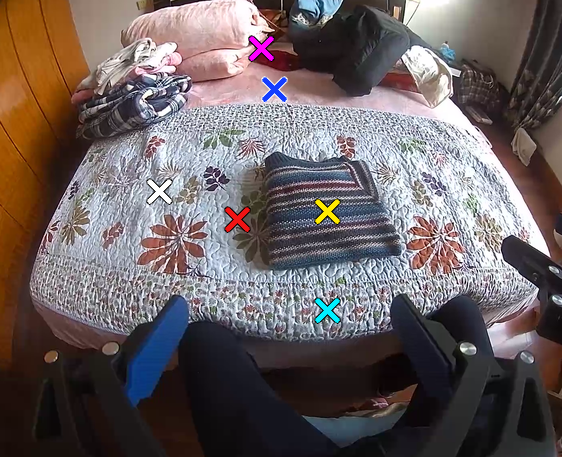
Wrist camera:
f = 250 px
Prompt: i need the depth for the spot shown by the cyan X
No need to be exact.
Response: ~431 mm

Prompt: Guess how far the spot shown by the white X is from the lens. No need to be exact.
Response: ~598 mm

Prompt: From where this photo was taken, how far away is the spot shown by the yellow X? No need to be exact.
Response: ~484 mm

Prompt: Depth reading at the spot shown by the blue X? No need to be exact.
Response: ~881 mm

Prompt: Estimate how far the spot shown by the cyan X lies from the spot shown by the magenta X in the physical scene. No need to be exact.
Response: ~1344 mm

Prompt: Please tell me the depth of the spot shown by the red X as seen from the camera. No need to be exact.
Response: ~545 mm

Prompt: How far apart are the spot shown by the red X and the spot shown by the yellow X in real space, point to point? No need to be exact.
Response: ~197 mm

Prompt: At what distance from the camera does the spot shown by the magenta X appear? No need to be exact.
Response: ~1108 mm

